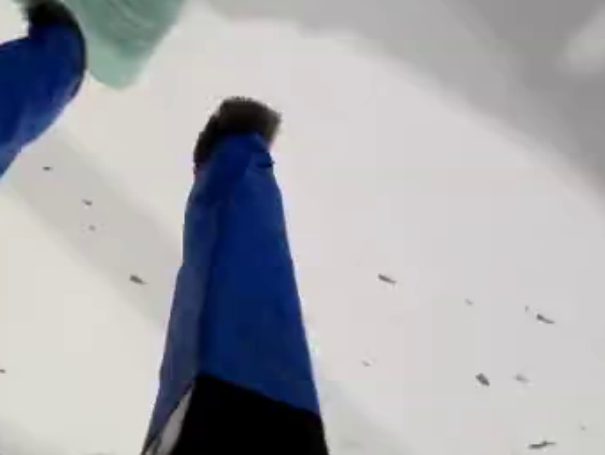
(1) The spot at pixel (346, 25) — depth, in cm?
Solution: The spot at pixel (346, 25) lies at roughly 17.3 cm from the camera.
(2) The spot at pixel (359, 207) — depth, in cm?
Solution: The spot at pixel (359, 207) lies at roughly 20.2 cm from the camera.
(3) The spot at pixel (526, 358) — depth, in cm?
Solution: The spot at pixel (526, 358) lies at roughly 21.4 cm from the camera.
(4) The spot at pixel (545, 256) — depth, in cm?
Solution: The spot at pixel (545, 256) lies at roughly 19.4 cm from the camera.
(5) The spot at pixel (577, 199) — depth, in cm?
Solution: The spot at pixel (577, 199) lies at roughly 18.2 cm from the camera.
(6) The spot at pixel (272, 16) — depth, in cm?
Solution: The spot at pixel (272, 16) lies at roughly 17.7 cm from the camera.
